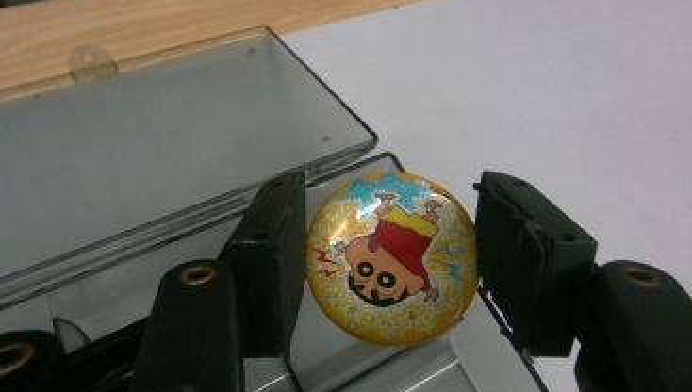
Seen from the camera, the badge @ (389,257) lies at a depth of 8.8 centimeters.
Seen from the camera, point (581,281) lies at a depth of 6.9 centimeters.
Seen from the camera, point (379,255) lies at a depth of 8.8 centimeters.
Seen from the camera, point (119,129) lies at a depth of 19.4 centimeters.
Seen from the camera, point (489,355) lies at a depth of 16.3 centimeters.
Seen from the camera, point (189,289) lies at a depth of 6.6 centimeters.
